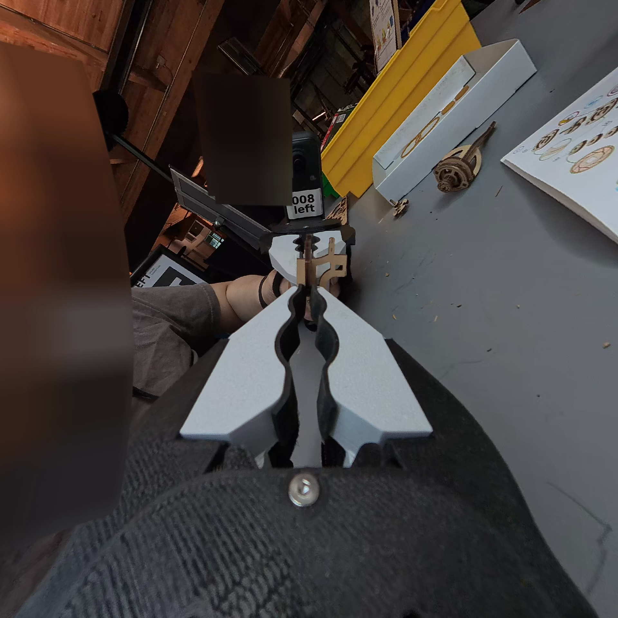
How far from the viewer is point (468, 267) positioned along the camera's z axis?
0.169 meters

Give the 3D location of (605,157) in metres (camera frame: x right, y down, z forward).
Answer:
(0.135, -0.069, 0.118)

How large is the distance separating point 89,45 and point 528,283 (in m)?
4.751

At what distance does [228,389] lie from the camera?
75 mm

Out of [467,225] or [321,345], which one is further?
[467,225]

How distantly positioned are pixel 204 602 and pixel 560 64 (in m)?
0.380

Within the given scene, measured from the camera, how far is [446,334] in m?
0.153

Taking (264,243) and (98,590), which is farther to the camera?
(264,243)

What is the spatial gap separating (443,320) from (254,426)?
0.137 meters

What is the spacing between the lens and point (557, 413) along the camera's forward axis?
0.093m

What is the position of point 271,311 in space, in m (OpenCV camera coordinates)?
(-0.016, 0.001, 0.110)

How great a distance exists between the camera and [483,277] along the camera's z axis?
0.155m

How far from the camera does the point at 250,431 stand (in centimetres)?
6.6

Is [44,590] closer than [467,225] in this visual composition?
Yes

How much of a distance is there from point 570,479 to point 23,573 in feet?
1.192

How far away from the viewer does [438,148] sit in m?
0.290

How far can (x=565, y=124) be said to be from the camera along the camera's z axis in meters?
0.166
